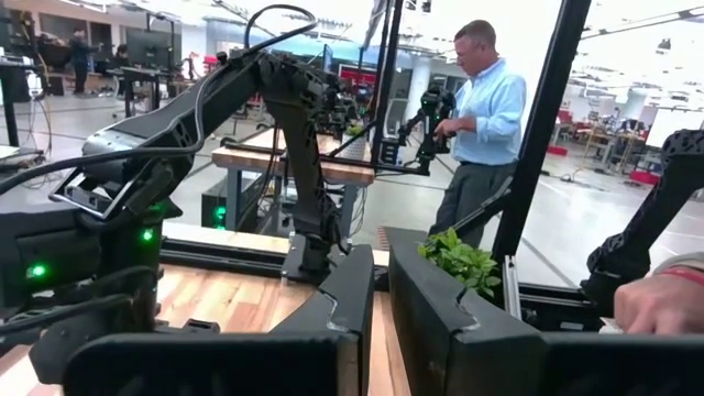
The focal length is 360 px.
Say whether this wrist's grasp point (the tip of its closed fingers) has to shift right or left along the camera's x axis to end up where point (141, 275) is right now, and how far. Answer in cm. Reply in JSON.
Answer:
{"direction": "left", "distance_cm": 18.9}

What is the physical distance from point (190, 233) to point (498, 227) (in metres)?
0.655

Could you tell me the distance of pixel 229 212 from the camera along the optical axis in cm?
177.7

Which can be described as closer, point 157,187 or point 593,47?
point 157,187

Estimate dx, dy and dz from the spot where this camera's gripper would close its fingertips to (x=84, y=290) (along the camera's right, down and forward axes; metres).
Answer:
(-0.213, 0.049, 0.155)

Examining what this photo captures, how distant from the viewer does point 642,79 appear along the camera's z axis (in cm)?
447.7

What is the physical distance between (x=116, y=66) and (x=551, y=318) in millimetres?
5822

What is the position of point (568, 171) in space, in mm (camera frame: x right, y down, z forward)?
(3070, -428, 5076)

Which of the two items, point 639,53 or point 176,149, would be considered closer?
point 176,149

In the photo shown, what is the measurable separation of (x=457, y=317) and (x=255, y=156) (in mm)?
1683

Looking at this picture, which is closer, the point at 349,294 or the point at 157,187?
the point at 349,294

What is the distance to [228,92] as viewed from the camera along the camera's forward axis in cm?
39.2

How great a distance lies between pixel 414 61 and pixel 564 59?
4313mm

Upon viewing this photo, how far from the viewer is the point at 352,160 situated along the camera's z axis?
1816 millimetres

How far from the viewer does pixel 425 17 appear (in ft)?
14.428

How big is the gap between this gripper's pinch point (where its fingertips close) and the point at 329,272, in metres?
0.615

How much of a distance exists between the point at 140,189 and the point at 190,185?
11.557ft

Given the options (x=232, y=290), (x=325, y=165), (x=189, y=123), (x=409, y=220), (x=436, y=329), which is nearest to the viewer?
(x=436, y=329)

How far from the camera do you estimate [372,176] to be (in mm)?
1697

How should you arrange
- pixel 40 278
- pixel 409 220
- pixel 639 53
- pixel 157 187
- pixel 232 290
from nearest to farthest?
1. pixel 40 278
2. pixel 157 187
3. pixel 232 290
4. pixel 409 220
5. pixel 639 53

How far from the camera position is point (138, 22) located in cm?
469.7

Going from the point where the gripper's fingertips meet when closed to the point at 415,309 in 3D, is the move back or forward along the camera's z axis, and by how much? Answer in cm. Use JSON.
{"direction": "back", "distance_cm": 3.1}

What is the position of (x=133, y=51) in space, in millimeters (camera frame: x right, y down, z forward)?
(-2922, -1983, 4665)

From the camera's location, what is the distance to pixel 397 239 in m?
2.958

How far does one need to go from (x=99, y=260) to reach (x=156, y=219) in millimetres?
52

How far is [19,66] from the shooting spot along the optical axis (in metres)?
3.238

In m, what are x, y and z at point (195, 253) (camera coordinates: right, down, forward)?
(-0.323, 0.107, 0.720)
